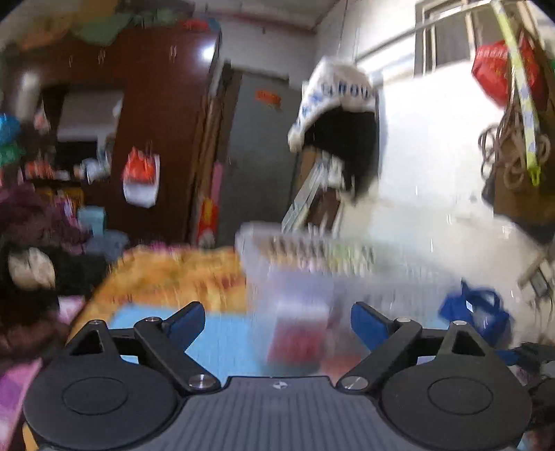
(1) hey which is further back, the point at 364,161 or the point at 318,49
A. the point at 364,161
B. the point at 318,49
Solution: B
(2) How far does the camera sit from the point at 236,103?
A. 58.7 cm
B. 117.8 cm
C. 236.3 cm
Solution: C
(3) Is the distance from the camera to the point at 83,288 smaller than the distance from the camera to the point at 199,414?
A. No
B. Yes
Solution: A
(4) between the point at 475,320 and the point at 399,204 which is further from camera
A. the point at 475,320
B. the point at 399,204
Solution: B
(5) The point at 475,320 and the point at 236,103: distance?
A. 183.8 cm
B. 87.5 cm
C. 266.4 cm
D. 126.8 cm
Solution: C
